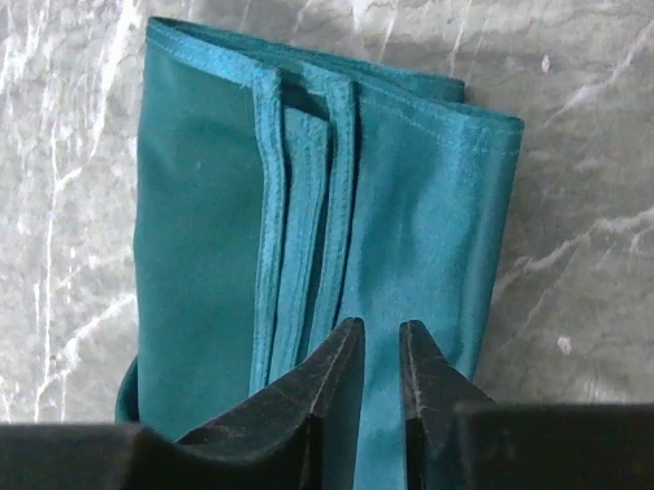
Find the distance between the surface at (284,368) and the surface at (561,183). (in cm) 12 centimeters or so.
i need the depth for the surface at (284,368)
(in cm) Approximately 21 centimeters.
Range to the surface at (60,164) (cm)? Looks like 31 centimeters.
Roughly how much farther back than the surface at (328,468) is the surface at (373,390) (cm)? About 10 centimeters.
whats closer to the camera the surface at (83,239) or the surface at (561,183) It looks like the surface at (561,183) is nearer.
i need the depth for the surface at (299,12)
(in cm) That's 19 centimeters.
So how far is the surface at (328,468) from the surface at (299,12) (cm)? Roughly 15 centimeters.
